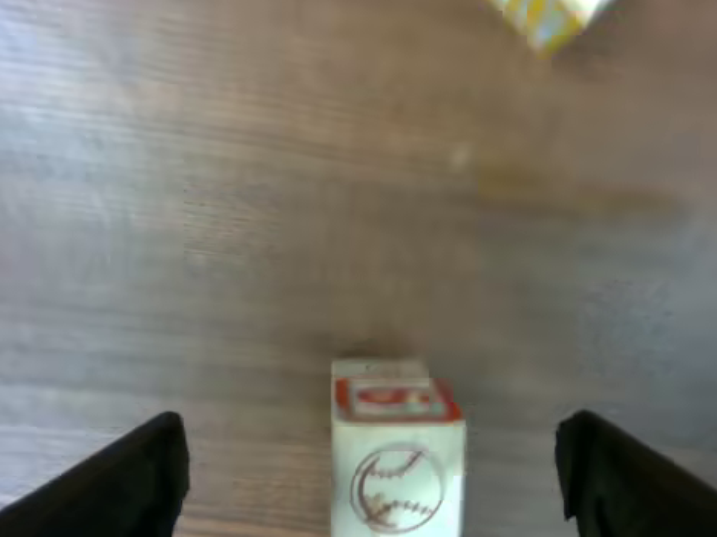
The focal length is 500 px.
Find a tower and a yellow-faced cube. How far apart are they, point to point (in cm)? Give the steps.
Tower: at (396, 459), depth ≈ 10.6 cm
Yellow-faced cube: at (549, 9), depth ≈ 13.9 cm
Gap across the image ≈ 12.2 cm
Depth gap = 13.9 - 10.6 = 3.3 cm
Total distance = √(gap across the image² + depth gap²) = √(12.2² + 3.3²) = 12.6 cm
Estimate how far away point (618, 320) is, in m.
0.172
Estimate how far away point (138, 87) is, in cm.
14.8
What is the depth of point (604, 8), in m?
0.159
